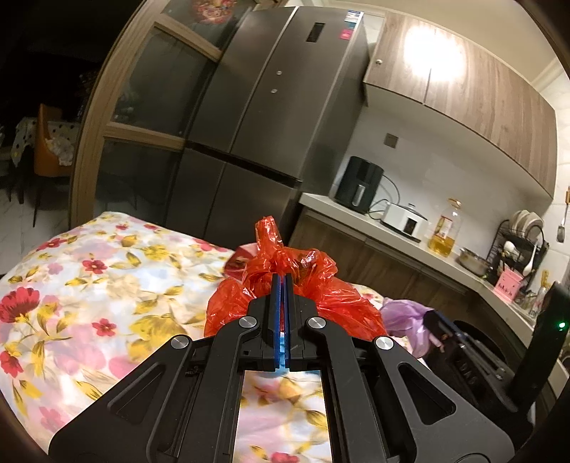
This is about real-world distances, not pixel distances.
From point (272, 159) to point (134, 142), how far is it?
707 millimetres

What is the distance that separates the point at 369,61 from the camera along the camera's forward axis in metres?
0.955

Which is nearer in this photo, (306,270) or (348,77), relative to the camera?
(306,270)

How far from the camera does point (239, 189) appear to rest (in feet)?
3.106

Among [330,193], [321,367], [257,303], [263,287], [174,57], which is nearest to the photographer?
[321,367]

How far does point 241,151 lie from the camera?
0.924 meters

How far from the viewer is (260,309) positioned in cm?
9.4

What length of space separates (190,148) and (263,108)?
0.483 meters

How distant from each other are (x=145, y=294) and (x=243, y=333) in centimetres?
25.4

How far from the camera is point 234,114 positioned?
3.023ft

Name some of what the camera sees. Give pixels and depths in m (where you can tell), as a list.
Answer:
- crumpled red plastic bag (320, 295): 0.135 m
- purple gloves (406, 313): 0.179 m
- flowered table (89, 285)

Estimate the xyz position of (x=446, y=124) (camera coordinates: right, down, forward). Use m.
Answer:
(0.966, -0.600, 0.896)

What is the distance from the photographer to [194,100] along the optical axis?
3.466 ft

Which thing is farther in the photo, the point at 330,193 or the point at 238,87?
the point at 330,193

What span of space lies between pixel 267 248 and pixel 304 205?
32.55 inches

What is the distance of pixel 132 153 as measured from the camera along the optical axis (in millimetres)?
868

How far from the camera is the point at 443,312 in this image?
75.5cm

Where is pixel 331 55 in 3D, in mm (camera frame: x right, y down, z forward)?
(214, -746, 708)
